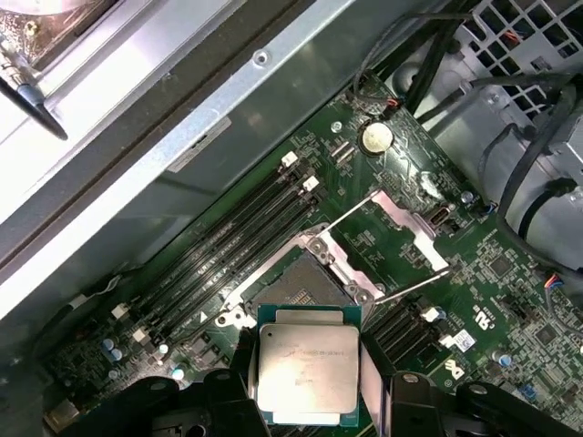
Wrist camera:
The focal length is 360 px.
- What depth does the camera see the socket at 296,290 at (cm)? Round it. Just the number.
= 25
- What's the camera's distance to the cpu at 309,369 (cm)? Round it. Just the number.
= 15
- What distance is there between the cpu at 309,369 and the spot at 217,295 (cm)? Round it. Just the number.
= 12
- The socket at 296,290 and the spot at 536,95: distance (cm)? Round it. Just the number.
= 20
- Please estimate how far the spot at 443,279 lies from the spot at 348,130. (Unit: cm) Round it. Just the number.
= 12
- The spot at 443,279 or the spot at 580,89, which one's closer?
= spot at 580,89
